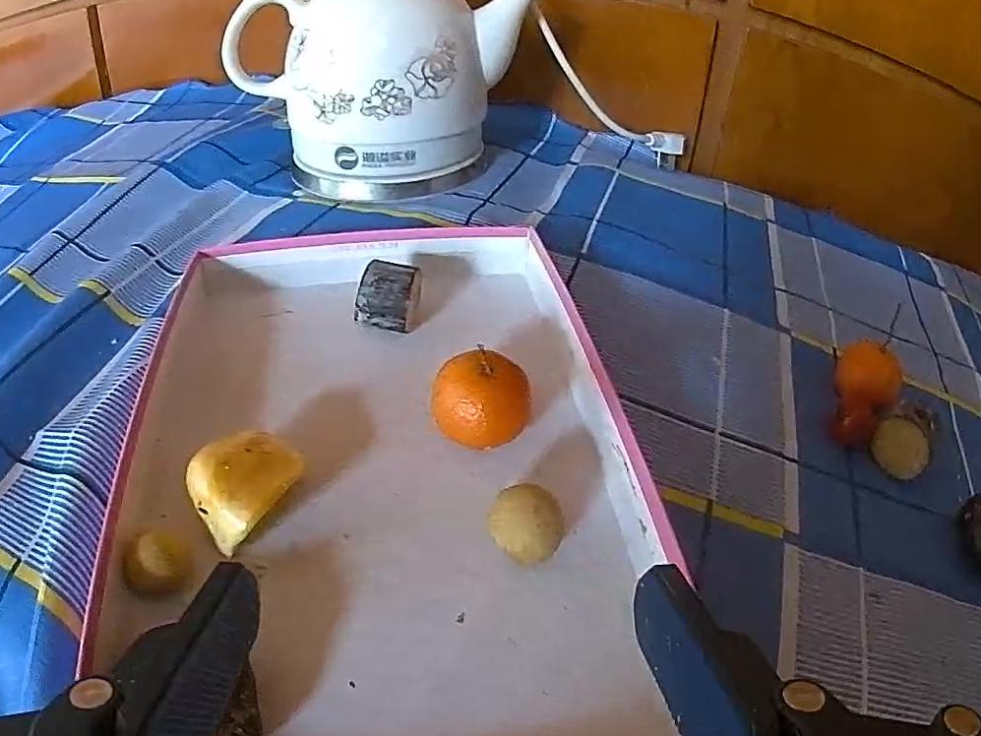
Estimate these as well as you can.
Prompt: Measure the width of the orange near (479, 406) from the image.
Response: 0.039 m.

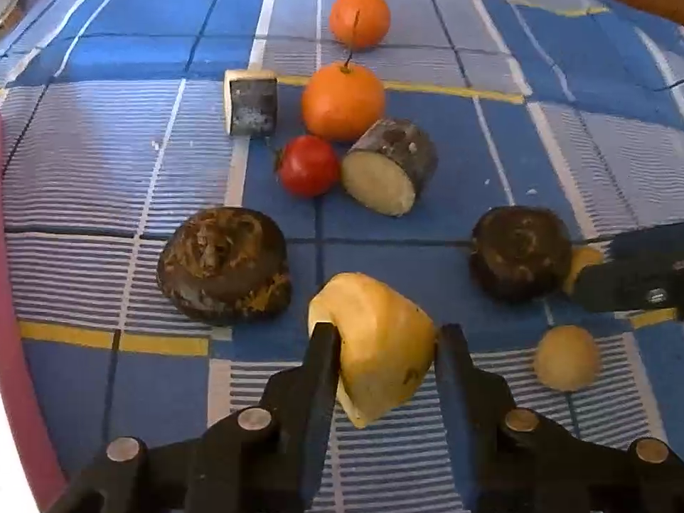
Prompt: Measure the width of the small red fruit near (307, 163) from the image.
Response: 0.025 m.

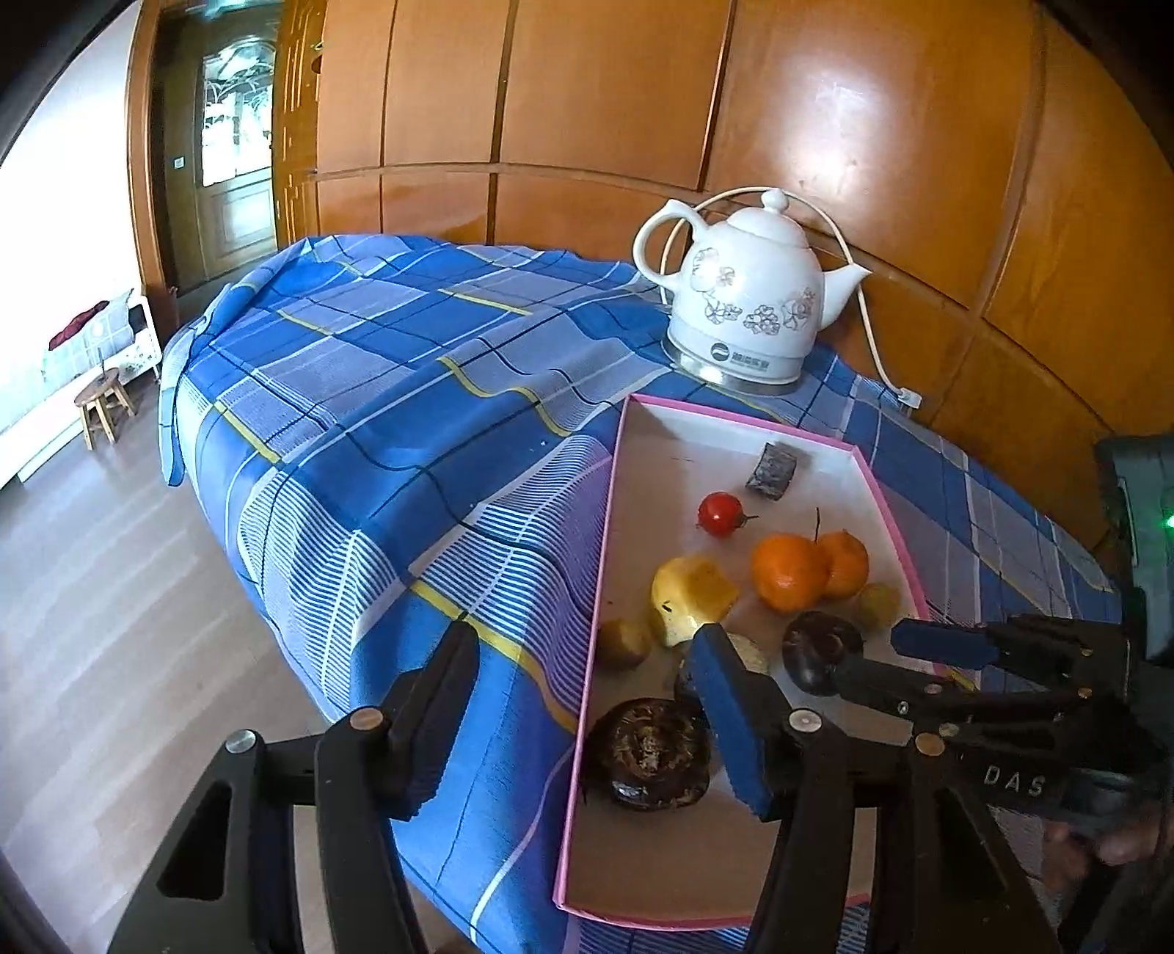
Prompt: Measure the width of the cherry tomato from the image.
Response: 0.027 m.

